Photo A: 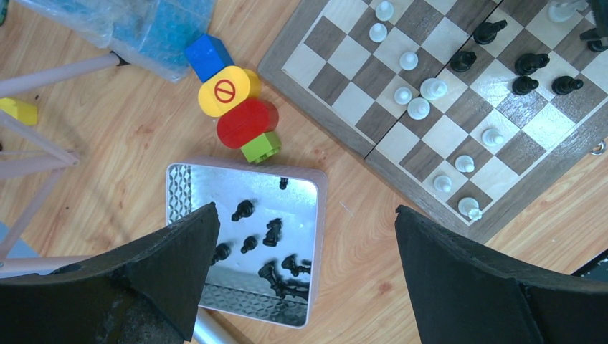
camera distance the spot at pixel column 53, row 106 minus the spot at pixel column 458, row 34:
142 mm
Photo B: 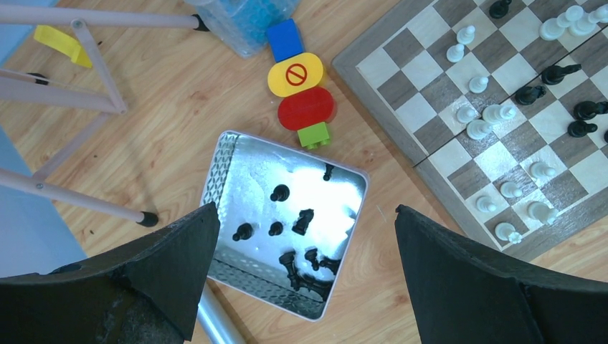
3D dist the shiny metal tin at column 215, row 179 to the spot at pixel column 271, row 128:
90 mm
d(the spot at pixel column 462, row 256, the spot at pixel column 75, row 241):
555 mm
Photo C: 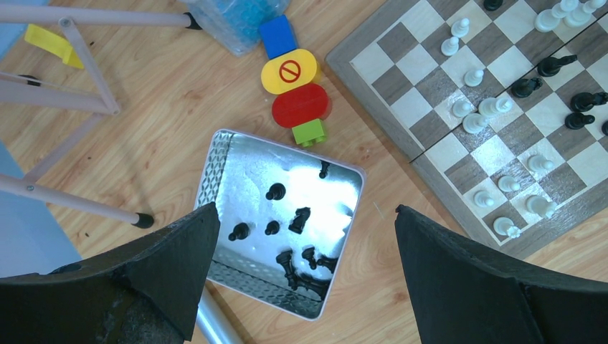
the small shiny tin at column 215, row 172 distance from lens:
370 mm
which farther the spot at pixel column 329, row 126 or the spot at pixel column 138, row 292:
The spot at pixel column 329, row 126
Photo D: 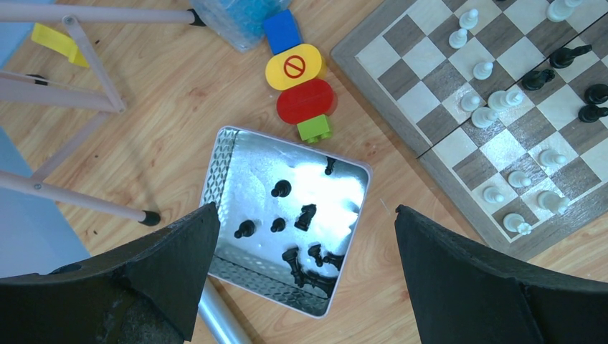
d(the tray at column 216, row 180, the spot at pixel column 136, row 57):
205 mm
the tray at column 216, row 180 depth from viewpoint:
367 mm
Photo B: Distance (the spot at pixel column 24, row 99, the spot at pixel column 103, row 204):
122 mm
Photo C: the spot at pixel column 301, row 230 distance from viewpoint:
365 mm
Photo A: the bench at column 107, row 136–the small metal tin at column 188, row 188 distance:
133 mm
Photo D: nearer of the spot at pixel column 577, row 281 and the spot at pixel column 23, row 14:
The spot at pixel column 577, row 281
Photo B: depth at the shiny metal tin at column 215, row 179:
368 mm
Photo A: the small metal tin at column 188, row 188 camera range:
383 mm
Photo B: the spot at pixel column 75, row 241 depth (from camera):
465 mm
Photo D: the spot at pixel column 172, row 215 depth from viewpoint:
416 mm
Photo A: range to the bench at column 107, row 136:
402 mm
